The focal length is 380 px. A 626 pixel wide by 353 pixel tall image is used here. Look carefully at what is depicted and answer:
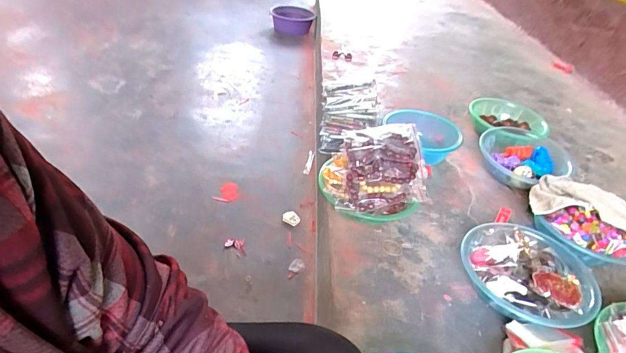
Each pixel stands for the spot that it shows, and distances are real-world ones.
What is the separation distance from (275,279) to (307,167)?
0.472 meters

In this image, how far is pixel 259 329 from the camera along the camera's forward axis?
15.21 inches

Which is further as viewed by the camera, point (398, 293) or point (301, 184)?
point (301, 184)

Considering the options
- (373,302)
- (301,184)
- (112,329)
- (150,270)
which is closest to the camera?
(112,329)

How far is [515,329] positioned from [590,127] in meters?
1.057

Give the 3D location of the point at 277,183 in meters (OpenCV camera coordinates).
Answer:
(-0.120, 0.024, 1.241)

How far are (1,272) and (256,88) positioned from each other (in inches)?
66.86

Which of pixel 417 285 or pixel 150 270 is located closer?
pixel 150 270

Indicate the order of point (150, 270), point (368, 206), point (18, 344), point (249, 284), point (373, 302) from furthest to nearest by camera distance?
point (249, 284) > point (368, 206) > point (373, 302) > point (150, 270) > point (18, 344)

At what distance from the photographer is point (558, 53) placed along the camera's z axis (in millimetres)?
1827

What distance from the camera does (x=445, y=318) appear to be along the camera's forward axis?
71.4cm

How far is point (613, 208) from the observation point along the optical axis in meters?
0.830

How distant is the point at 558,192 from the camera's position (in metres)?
0.876

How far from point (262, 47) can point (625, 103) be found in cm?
171.7

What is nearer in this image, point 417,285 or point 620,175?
point 417,285

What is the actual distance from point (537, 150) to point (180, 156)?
1119 mm

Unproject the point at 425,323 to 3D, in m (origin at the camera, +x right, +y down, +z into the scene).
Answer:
(0.206, 0.273, 0.697)

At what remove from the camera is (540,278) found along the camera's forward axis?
2.252 feet

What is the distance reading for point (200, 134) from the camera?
1483 mm

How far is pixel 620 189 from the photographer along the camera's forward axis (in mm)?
1124

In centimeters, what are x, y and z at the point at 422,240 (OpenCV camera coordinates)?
(24.5, 14.4, 85.9)

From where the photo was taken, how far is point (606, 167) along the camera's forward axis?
1.212 m

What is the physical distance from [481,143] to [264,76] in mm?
1141
